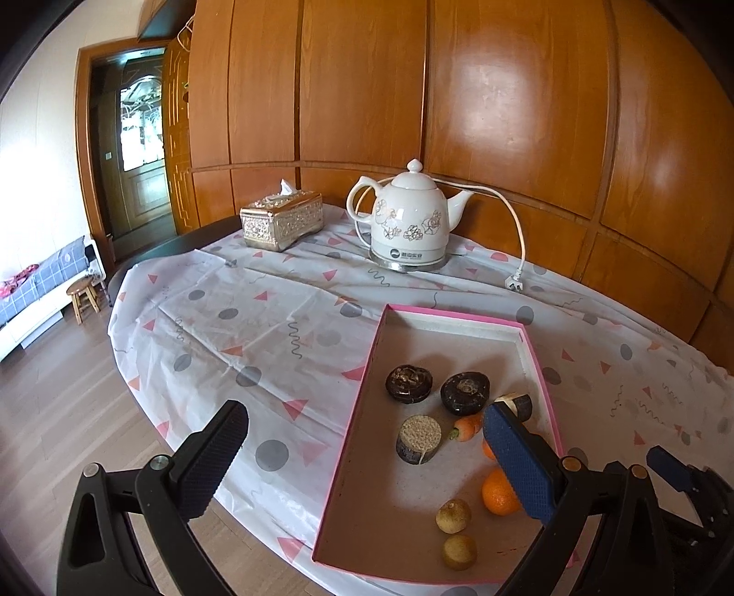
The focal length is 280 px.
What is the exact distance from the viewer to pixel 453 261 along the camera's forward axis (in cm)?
53.0

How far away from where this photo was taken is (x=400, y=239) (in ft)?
1.510

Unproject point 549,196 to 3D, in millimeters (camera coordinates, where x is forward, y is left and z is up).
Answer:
(414, -352, 232)

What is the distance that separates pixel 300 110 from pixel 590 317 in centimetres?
82.2

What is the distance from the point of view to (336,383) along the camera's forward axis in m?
0.282

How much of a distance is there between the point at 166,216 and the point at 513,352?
4158 millimetres

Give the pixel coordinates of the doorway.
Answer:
(137, 156)

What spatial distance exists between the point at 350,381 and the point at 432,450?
0.384 feet

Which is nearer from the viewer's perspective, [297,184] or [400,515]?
[400,515]

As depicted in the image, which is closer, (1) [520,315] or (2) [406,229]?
(1) [520,315]

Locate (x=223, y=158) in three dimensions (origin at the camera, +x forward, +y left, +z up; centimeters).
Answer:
(84.9, 53.6, 60.9)

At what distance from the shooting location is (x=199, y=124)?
0.825 metres

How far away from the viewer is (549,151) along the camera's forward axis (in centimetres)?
36.8

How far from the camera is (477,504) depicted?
17.4 cm

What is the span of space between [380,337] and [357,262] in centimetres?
23.2

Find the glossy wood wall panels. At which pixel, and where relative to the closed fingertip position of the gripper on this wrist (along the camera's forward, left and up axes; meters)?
[519,114], offset (0.231, -0.288, 0.414)

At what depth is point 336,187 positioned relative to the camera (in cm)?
68.1

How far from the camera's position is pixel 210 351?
30.8 cm
